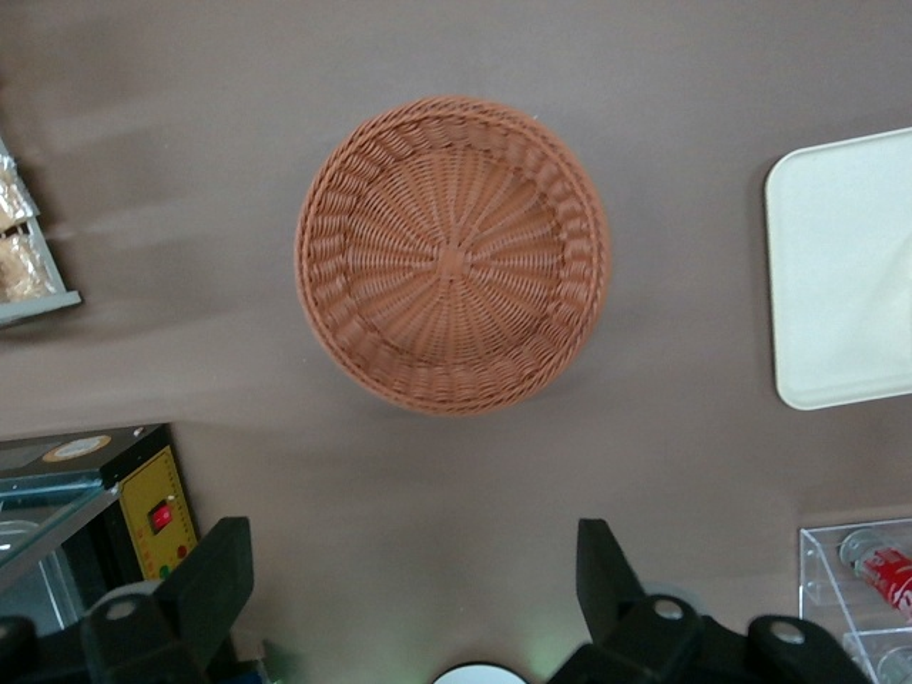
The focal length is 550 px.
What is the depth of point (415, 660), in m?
0.692
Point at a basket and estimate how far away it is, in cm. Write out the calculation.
Location: (453, 252)
Opposite edges: (341, 144), (564, 366)
Apparent size = √((564 - 341)² + (366 - 144)²) = 315 px
Actual size ≈ 28.9 cm
Depth = focal length · actual size / apparent size = 550 · 28.9 / 315 = 50.5 cm
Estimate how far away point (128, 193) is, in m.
0.565
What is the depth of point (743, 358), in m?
0.581
